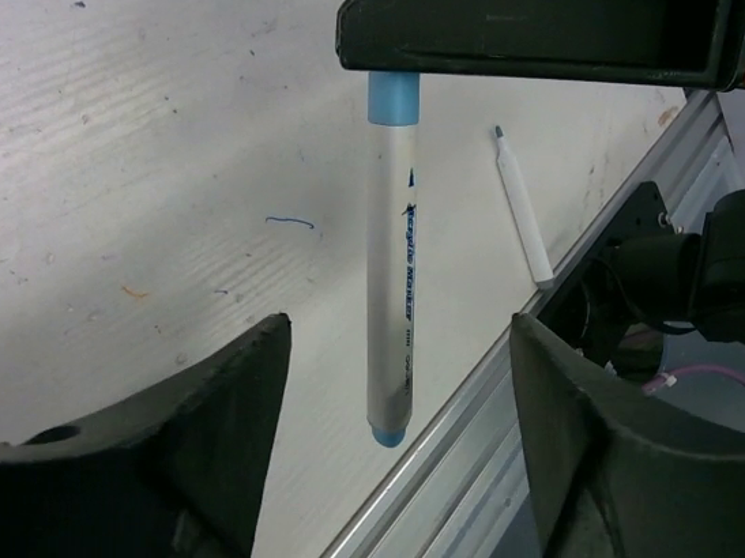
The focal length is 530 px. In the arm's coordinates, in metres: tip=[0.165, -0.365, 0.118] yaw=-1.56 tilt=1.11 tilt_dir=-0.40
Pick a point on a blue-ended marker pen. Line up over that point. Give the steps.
Blue-ended marker pen: pixel (390, 272)
Spot straight below the gripper: (408, 323)
Error right in the image ≈ -0.011 m
Error up in the image ≈ 0.013 m
Image right, in the arm's axes = (cos(yaw), sin(yaw)) = (cos(-1.56), sin(-1.56)) = (0.011, -1.000)
Image up, in the arm's axes = (-sin(yaw), cos(yaw)) = (1.000, 0.011)
Move = error right · image right + error up · image up = -0.011 · (0.011, -1.000) + 0.013 · (1.000, 0.011) = (0.013, 0.011) m
Goal = tip + move = (0.165, -0.365) + (0.013, 0.011) = (0.178, -0.354) m
Length of the move = √(0.013² + 0.011²) = 0.017 m
Lined up already (within 0.02 m)? 0.017 < 0.02, so yes
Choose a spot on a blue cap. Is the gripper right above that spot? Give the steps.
Blue cap: pixel (392, 95)
Spot straight below the gripper: (408, 323)
Error right in the image ≈ -0.020 m
Error up in the image ≈ 0.054 m
Image right, in the arm's axes = (cos(yaw), sin(yaw)) = (cos(-1.56), sin(-1.56)) = (0.011, -1.000)
Image up, in the arm's axes = (-sin(yaw), cos(yaw)) = (1.000, 0.011)
Move = error right · image right + error up · image up = -0.020 · (0.011, -1.000) + 0.054 · (1.000, 0.011) = (0.054, 0.021) m
Goal = tip + move = (0.165, -0.365) + (0.054, 0.021) = (0.219, -0.344) m
Length of the move = √(0.054² + 0.021²) = 0.058 m
Lined up (within 0.02 m)? 0.058 ≥ 0.02, so no
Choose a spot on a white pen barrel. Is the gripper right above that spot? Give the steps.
White pen barrel: pixel (522, 207)
Spot straight below the gripper: (408, 323)
Error right in the image ≈ 0.173 m
Error up in the image ≈ 0.068 m
Image right, in the arm's axes = (cos(yaw), sin(yaw)) = (cos(-1.56), sin(-1.56)) = (0.011, -1.000)
Image up, in the arm's axes = (-sin(yaw), cos(yaw)) = (1.000, 0.011)
Move = error right · image right + error up · image up = 0.173 · (0.011, -1.000) + 0.068 · (1.000, 0.011) = (0.070, -0.172) m
Goal = tip + move = (0.165, -0.365) + (0.070, -0.172) = (0.235, -0.537) m
Length of the move = √(0.070² + (-0.172)²) = 0.186 m
Lined up (within 0.02 m)? 0.186 ≥ 0.02, so no
